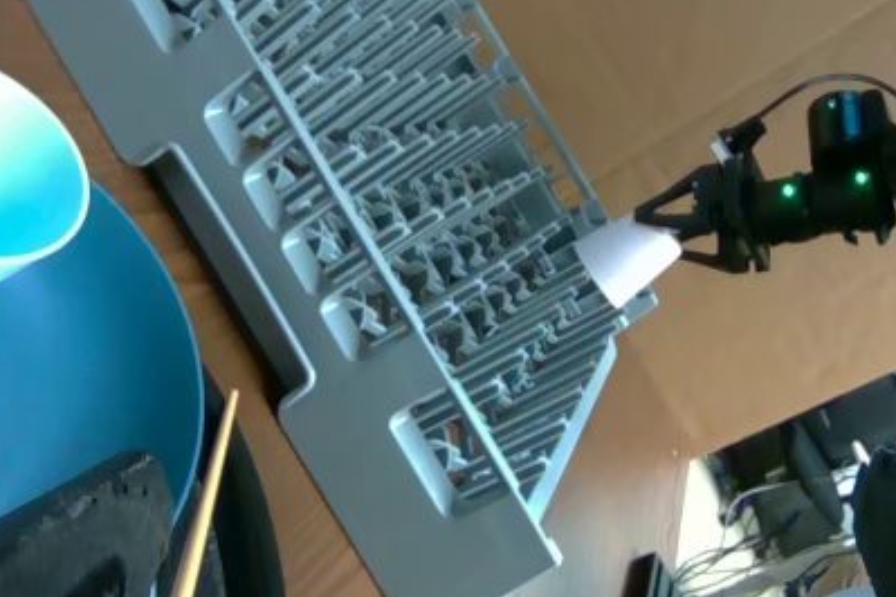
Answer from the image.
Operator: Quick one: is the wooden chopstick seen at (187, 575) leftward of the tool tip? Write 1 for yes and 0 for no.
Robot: 1
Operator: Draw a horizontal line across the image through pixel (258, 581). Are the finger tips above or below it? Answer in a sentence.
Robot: The finger tips appear above pixel (258, 581) in the image.
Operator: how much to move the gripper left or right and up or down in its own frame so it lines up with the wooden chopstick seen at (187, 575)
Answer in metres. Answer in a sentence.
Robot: The in-plane displacement from the gripper axis to the wooden chopstick seen at (187, 575) amounts to 0.129 m left and 0.178 m down.
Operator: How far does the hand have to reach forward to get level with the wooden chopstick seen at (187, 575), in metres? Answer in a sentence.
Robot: In the pointing direction, the distance still to close between the jaws and the wooden chopstick seen at (187, 575) is 0.126 m.
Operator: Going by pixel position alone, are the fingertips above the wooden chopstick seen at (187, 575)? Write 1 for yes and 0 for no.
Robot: 1.
